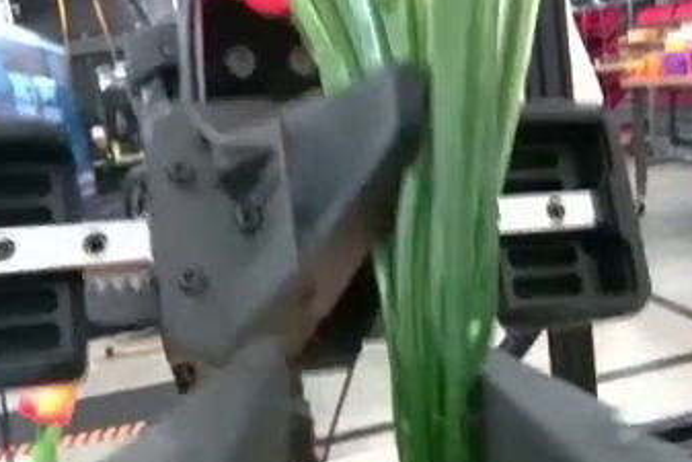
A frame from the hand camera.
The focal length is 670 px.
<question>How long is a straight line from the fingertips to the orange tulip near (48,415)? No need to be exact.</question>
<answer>15in.</answer>
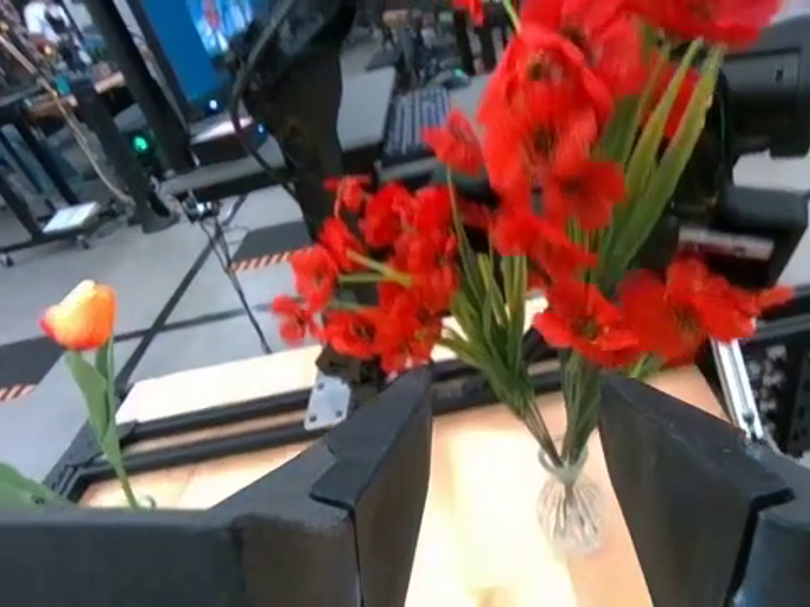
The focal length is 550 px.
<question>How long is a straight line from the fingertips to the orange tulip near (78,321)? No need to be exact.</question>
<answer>13in.</answer>
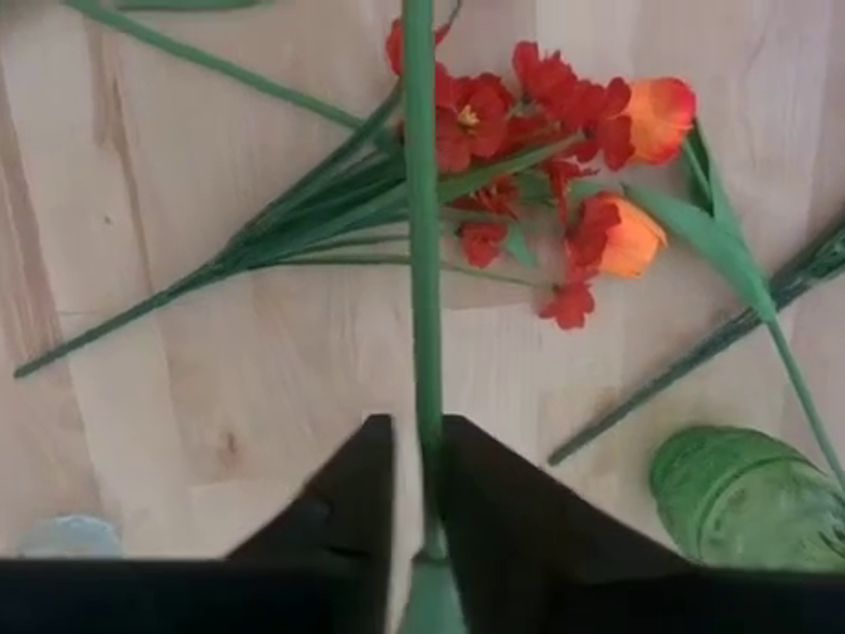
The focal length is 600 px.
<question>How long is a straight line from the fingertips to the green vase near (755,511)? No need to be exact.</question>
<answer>9in.</answer>
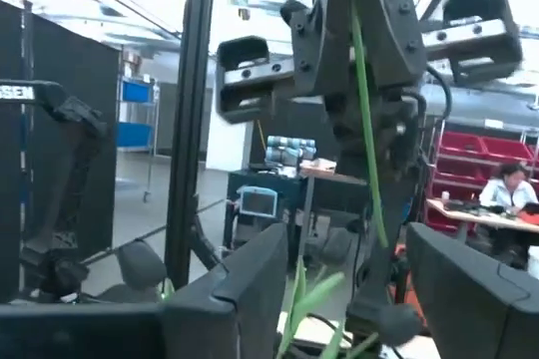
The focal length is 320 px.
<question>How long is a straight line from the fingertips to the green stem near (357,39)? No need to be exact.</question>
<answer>4in.</answer>
